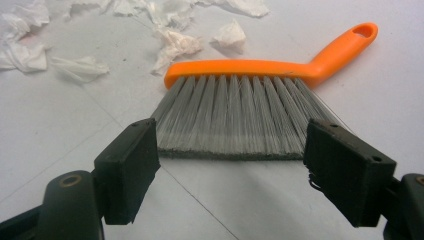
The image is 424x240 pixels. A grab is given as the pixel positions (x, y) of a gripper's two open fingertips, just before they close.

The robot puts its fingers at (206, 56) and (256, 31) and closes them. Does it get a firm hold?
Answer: Yes

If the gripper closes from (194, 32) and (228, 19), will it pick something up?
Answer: No

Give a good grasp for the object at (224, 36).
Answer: [[212, 49], [246, 33]]

